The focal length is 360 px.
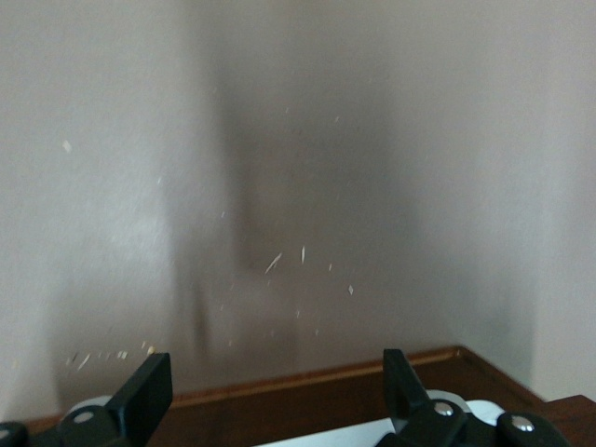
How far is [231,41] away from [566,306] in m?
0.367

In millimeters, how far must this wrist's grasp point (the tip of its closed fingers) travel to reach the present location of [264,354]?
114

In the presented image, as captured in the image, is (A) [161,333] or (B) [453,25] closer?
(A) [161,333]

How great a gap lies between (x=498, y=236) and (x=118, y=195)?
0.298 m

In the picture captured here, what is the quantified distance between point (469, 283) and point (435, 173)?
0.327 ft

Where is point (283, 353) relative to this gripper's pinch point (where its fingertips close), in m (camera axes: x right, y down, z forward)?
(-0.003, 0.034, 0.111)

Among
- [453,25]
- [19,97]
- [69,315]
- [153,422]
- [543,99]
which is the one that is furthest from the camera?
[543,99]

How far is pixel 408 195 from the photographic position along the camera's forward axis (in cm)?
28.2

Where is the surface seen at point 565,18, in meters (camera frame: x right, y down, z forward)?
(0.218, -0.172, 0.296)

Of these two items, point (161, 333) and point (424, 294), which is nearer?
point (161, 333)

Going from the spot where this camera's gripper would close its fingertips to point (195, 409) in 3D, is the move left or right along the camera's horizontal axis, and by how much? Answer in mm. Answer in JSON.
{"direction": "left", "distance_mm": 62}

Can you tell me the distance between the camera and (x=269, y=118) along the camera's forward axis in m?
0.251

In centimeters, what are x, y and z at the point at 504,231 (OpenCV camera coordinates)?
(17.4, 0.3, 30.7)

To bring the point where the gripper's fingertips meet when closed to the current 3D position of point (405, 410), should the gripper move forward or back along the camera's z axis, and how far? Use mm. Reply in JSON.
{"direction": "back", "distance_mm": 49}

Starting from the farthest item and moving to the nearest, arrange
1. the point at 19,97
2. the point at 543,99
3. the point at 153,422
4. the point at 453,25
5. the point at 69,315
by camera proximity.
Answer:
the point at 543,99 > the point at 453,25 > the point at 69,315 > the point at 19,97 > the point at 153,422

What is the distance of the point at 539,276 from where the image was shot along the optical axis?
32.2 centimetres

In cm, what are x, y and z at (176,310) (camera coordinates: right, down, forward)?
(-8.7, 5.8, 25.3)

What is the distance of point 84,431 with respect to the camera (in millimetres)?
98

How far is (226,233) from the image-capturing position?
0.835 ft

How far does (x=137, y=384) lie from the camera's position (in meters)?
0.124

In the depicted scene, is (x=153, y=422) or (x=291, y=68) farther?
(x=291, y=68)

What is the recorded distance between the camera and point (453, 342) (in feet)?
1.015

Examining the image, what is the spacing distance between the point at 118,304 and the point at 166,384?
0.119 m

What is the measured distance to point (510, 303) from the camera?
0.318 m

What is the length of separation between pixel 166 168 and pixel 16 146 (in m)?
0.087

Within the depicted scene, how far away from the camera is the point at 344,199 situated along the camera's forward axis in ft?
0.888

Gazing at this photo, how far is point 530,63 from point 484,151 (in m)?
0.081
